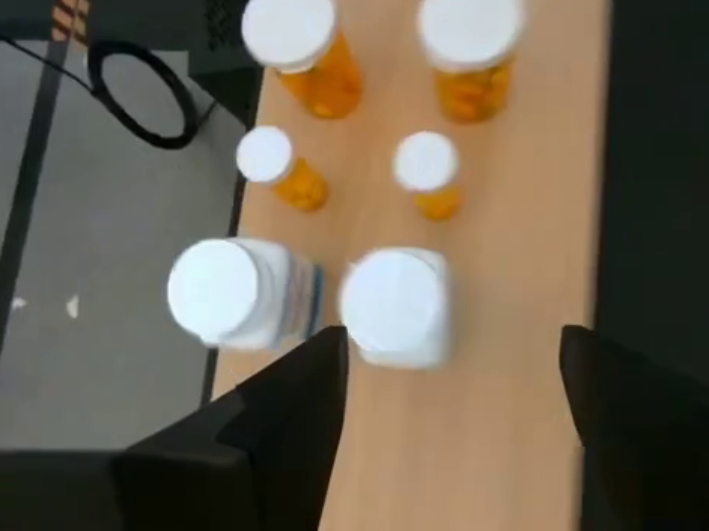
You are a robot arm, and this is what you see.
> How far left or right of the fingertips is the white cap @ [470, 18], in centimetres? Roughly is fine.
right: 2 cm
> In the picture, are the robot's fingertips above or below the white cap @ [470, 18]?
below
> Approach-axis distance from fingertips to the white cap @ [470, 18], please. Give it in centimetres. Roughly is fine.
14 cm
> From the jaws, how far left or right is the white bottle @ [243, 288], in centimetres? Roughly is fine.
left: 7 cm
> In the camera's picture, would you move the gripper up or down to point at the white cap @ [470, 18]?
up
